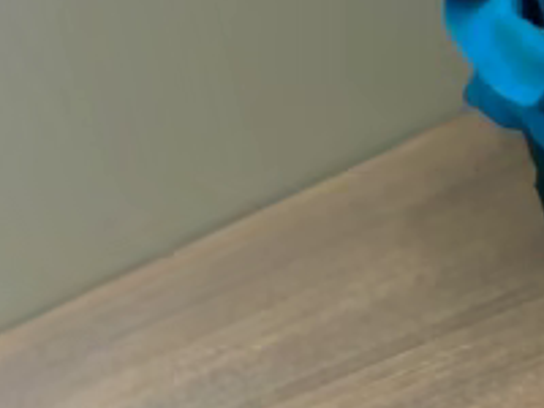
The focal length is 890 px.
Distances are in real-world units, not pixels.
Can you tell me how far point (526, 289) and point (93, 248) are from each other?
0.37 meters

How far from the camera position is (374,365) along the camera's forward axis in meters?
0.44

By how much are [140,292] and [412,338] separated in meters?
0.28

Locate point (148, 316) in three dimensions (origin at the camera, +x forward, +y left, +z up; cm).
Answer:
(62.0, 7.9, -7.4)

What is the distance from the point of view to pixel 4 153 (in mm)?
652

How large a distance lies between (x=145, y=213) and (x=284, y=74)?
151mm

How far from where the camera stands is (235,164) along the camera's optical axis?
0.65 meters

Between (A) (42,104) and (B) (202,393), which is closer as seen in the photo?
(B) (202,393)

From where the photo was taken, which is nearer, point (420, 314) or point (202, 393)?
point (420, 314)

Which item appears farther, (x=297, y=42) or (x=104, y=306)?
(x=104, y=306)

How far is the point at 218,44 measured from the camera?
0.60 meters

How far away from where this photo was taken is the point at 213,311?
0.58 m

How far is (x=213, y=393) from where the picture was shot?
497 mm

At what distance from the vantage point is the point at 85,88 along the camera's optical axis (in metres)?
0.62

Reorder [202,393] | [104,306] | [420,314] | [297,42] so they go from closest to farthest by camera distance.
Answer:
[420,314] < [202,393] < [297,42] < [104,306]

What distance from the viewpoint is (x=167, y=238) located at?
2.243 ft

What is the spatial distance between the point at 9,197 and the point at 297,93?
221 millimetres

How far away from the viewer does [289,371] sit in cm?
47.4

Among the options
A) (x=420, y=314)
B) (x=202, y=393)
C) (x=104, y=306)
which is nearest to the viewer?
(x=420, y=314)

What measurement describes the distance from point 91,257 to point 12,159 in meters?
0.09

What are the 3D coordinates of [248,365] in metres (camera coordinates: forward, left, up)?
(0.501, 0.010, -0.088)

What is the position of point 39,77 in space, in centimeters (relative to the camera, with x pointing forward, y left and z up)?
(62.0, 15.2, 8.6)

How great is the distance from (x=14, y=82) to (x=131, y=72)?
78 mm
